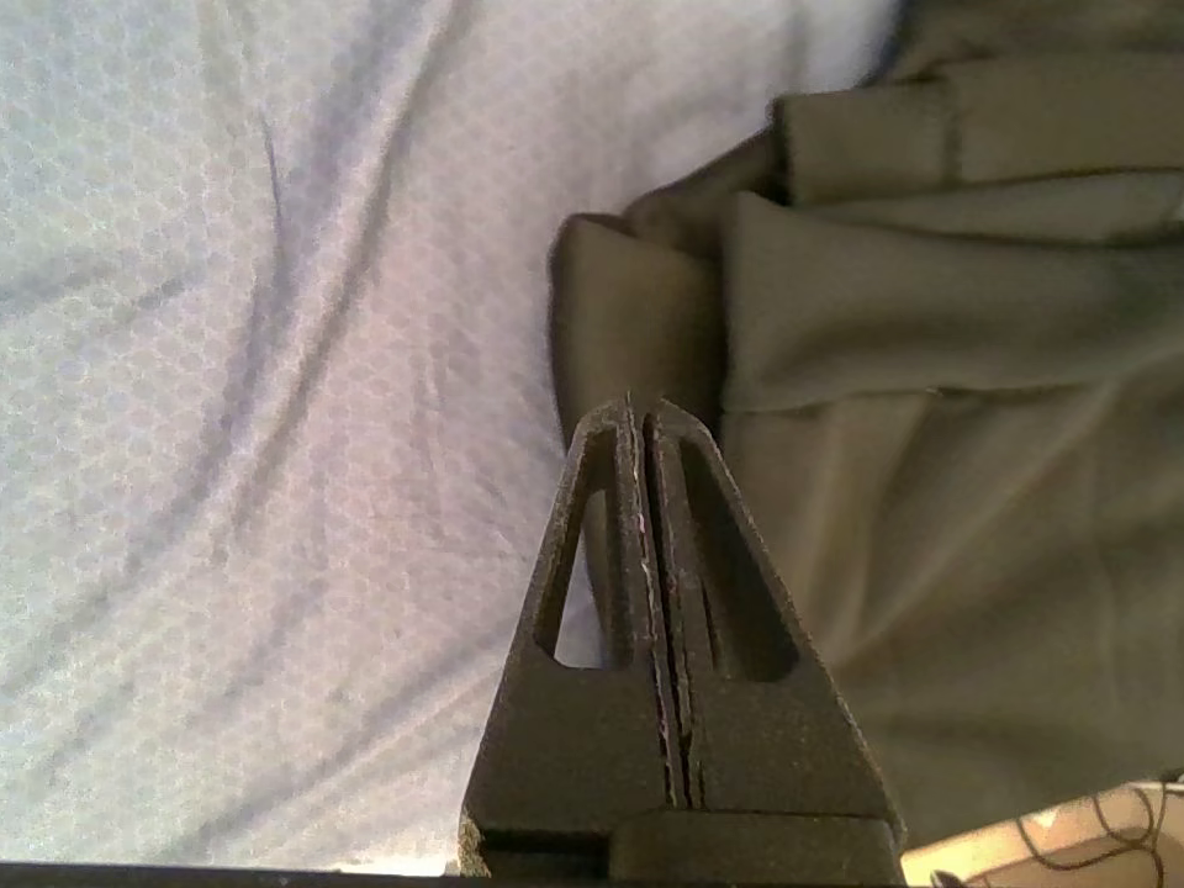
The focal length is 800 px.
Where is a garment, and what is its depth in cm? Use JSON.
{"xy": [987, 300], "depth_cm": 26.9}
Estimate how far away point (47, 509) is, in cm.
23.5
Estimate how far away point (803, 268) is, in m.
0.236
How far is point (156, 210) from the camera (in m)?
0.235
